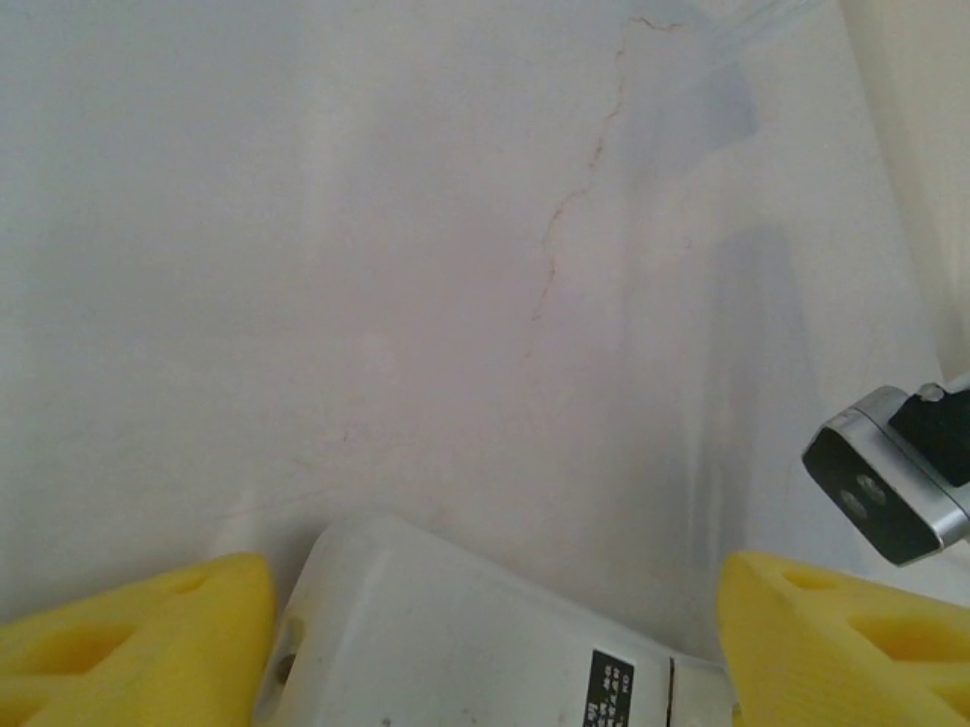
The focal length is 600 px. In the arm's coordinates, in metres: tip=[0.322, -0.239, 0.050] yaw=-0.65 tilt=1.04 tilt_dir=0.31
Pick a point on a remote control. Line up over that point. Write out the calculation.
Remote control: pixel (469, 644)
Spot straight below the gripper: (429, 582)
Gap right in the picture ≈ 0.009 m
Gap up in the picture ≈ -0.011 m
Picture right, in the arm's axes = (cos(yaw), sin(yaw)) = (cos(-0.65), sin(-0.65)) = (0.796, -0.605)
Picture up, in the arm's axes = (-sin(yaw), cos(yaw)) = (0.605, 0.796)
Move = gap right · picture right + gap up · picture up = 0.009 · (0.796, -0.605) + (-0.011) · (0.605, 0.796) = (0.001, -0.014) m
Target = tip + move = (0.322, -0.239) + (0.001, -0.014) = (0.323, -0.253) m
Length of the move = √(0.001² + (-0.014)²) = 0.014 m
Lined up before the move (within 0.02 m)? 0.014 < 0.02, so yes
